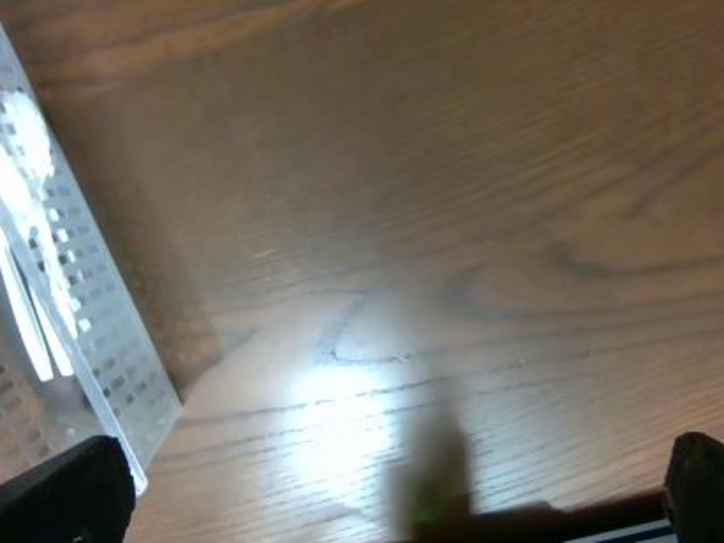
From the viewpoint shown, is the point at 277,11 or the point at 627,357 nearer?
the point at 277,11

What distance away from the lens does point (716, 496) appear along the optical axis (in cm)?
8.2

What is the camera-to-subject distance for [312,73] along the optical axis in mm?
363

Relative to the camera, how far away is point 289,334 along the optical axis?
15.90 inches

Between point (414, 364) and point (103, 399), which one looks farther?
point (414, 364)

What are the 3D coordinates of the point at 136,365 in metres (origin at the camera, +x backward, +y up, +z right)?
(-0.384, -0.062, -0.148)

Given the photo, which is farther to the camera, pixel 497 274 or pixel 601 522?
pixel 601 522

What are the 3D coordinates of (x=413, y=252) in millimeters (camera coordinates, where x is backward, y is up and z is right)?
(-382, 12, 35)

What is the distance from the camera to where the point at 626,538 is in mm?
394

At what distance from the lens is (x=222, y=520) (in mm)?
445

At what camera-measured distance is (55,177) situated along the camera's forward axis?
0.37 m

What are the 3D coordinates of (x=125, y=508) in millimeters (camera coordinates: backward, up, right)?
(-99, -41, -40)

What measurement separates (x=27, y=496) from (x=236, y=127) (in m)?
0.33

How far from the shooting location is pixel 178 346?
0.41 m

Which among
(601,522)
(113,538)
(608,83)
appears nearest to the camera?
(113,538)

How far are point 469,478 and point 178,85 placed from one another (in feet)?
1.11

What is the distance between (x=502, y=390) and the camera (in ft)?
1.30

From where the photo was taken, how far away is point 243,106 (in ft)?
1.22

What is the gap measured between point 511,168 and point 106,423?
0.941ft

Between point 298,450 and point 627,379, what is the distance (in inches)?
9.47

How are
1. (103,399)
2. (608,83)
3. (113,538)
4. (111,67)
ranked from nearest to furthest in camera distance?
(113,538) < (103,399) < (608,83) < (111,67)

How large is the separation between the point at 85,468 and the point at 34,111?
0.36 meters

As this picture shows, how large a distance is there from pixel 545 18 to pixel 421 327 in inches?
8.30
